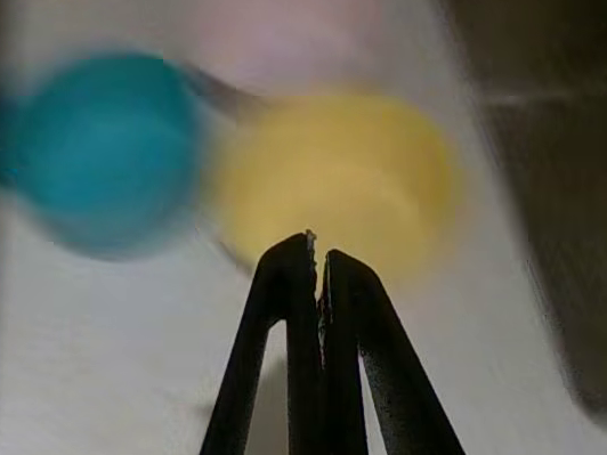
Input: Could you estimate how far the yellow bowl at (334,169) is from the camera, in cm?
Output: 41.4 centimeters
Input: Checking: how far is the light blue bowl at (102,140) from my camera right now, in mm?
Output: 455 millimeters
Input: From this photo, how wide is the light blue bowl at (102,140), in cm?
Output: 12.2 centimeters
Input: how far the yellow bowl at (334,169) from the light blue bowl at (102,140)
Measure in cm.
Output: 14.5 centimeters
